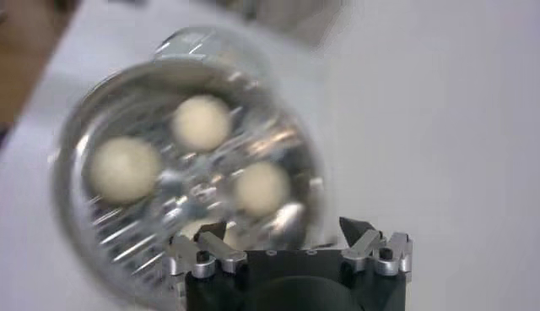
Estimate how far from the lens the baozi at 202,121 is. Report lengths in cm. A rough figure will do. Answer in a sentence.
From where the picture was taken, the baozi at 202,121 is about 36 cm away.
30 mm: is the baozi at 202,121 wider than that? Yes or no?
yes
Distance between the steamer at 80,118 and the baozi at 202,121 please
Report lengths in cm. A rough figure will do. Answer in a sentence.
A straight line from the steamer at 80,118 to the baozi at 202,121 would be 13 cm long.
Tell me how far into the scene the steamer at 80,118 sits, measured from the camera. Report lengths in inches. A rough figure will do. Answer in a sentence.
Seen from the camera, the steamer at 80,118 lies at a depth of 11 in.
